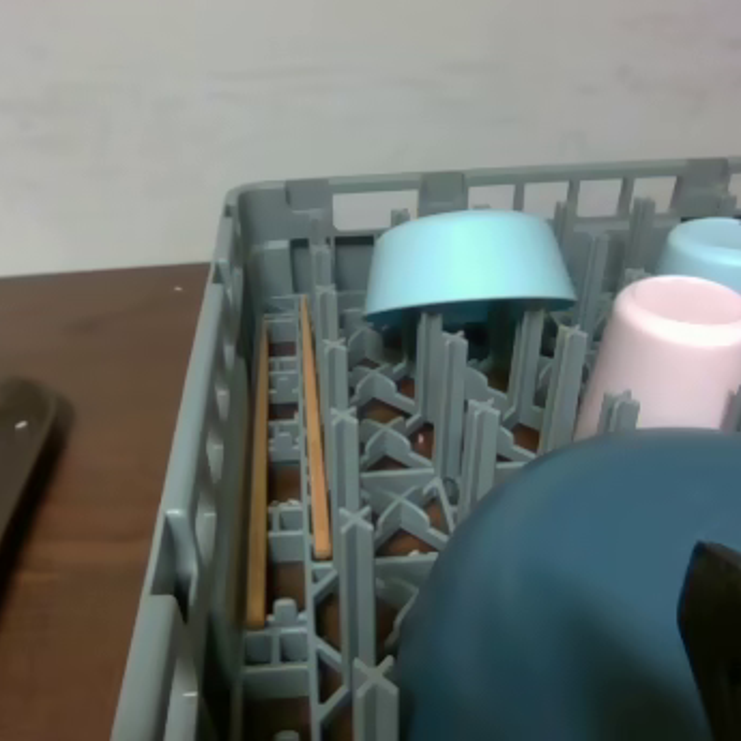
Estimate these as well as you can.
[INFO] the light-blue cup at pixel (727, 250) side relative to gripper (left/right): right
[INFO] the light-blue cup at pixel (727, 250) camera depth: 0.330 meters
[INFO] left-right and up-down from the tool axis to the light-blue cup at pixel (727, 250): 0.189 meters right, 0.022 meters down
